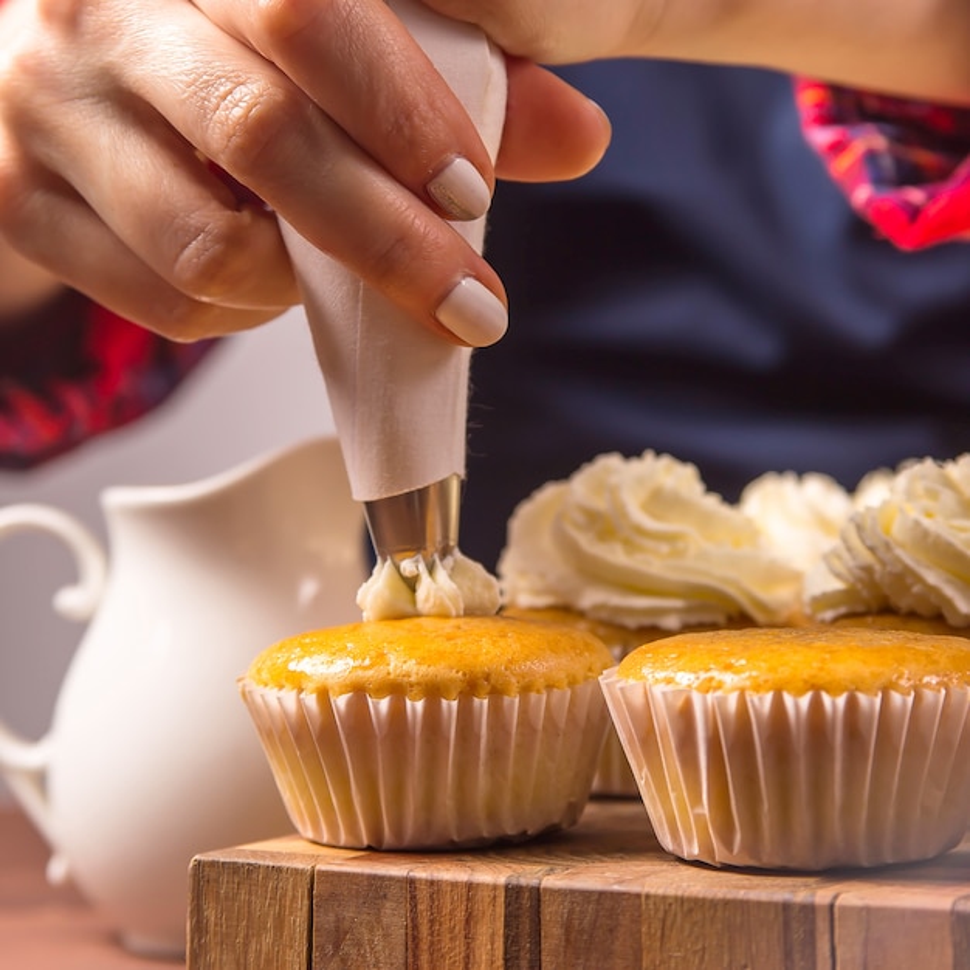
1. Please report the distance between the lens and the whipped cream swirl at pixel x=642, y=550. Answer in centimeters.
44.1cm
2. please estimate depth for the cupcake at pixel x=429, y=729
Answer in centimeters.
35.7cm
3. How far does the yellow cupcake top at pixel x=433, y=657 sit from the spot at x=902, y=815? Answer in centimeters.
8.5cm
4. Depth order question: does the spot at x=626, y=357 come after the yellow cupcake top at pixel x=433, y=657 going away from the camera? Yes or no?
Yes
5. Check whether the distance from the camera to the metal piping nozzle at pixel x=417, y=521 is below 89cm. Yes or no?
Yes
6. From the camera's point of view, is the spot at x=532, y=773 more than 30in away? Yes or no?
No
